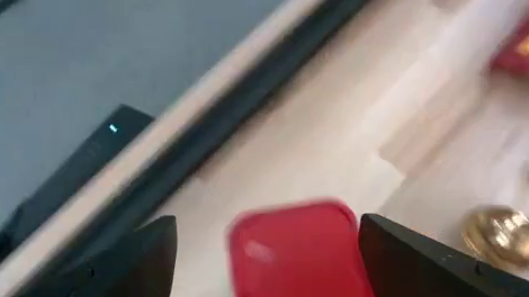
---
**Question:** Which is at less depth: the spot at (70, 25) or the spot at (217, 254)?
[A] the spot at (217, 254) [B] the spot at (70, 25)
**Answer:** [A] the spot at (217, 254)

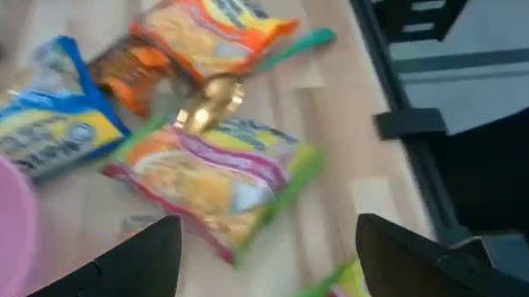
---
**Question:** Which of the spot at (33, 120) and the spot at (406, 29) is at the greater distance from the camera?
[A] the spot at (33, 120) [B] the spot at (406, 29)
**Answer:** [B] the spot at (406, 29)

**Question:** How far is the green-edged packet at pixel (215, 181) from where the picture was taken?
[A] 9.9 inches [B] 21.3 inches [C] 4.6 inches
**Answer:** [A] 9.9 inches

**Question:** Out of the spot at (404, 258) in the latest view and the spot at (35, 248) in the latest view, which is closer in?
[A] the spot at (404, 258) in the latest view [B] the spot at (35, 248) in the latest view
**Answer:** [A] the spot at (404, 258) in the latest view

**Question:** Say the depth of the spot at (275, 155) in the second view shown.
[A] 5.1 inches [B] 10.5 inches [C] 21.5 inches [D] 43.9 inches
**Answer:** [B] 10.5 inches

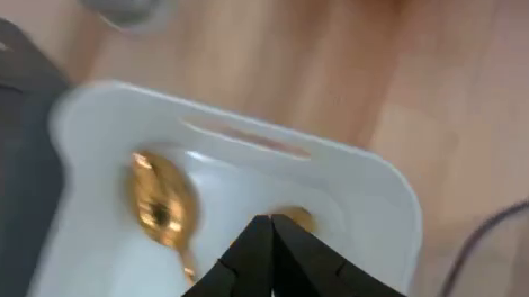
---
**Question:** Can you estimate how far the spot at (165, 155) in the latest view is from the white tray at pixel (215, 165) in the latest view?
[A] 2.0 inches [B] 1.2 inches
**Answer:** [B] 1.2 inches

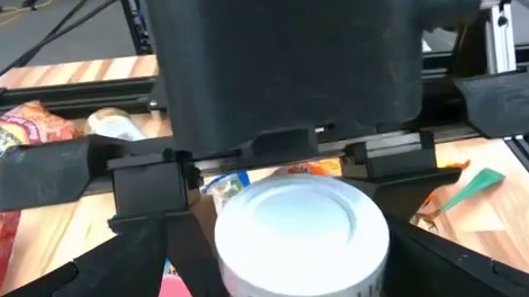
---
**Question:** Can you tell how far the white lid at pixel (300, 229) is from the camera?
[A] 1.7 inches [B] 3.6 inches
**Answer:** [B] 3.6 inches

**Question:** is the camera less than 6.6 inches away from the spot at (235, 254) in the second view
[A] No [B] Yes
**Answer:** [A] No

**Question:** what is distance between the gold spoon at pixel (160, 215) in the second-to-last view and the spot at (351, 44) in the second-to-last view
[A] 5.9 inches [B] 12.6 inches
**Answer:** [A] 5.9 inches

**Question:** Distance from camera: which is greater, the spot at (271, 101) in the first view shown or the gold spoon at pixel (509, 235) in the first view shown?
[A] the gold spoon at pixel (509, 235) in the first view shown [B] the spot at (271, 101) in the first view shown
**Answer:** [B] the spot at (271, 101) in the first view shown

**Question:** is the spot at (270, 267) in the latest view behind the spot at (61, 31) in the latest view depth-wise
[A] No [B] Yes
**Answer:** [A] No

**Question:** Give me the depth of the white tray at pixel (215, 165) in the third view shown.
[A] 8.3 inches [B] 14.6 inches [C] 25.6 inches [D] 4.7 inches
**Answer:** [A] 8.3 inches

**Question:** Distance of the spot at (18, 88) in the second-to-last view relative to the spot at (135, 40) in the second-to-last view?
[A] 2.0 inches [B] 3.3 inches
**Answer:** [B] 3.3 inches

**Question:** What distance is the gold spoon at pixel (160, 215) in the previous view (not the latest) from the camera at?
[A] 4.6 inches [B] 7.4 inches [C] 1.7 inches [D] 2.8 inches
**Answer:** [B] 7.4 inches

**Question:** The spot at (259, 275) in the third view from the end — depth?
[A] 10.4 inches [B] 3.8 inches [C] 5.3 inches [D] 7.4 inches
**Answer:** [A] 10.4 inches

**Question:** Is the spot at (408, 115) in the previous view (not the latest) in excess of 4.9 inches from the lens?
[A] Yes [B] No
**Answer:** [A] Yes

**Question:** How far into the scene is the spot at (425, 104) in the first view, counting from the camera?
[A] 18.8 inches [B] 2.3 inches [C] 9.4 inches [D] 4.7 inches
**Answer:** [C] 9.4 inches

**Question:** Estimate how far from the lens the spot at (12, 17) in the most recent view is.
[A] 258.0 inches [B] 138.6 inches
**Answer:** [B] 138.6 inches

